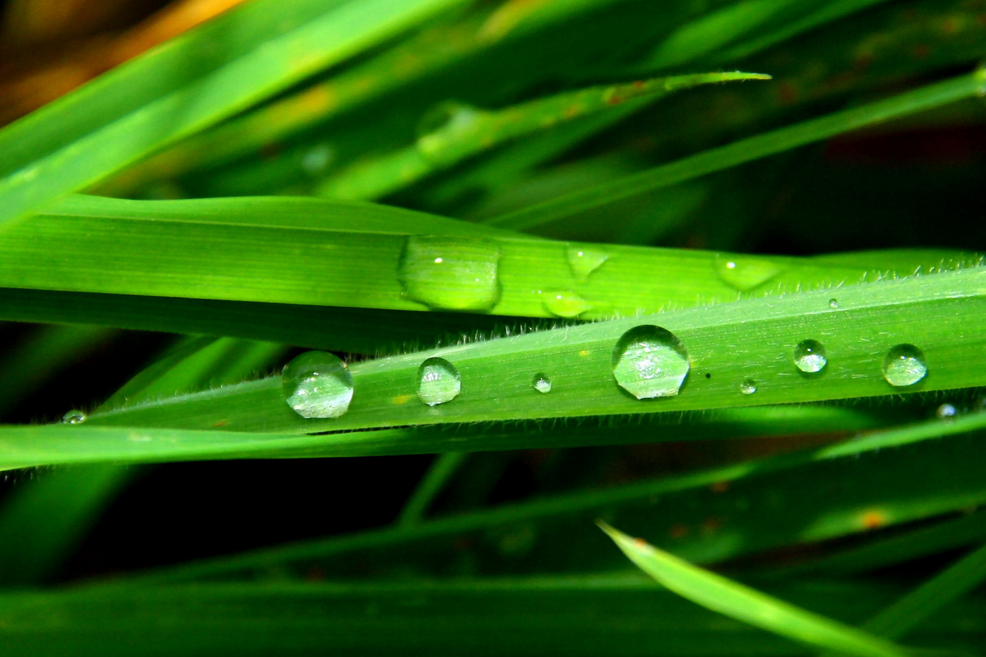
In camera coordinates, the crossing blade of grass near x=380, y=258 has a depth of 3.7 cm.
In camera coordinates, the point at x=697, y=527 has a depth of 5.2 cm.
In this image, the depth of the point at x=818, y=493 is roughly 5.0 cm.
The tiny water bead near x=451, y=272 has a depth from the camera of 3.7 cm.
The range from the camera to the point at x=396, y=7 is 3.5 cm.
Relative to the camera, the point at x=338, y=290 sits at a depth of 3.7 cm.
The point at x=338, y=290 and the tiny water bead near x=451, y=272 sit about 0.5 cm from each other.
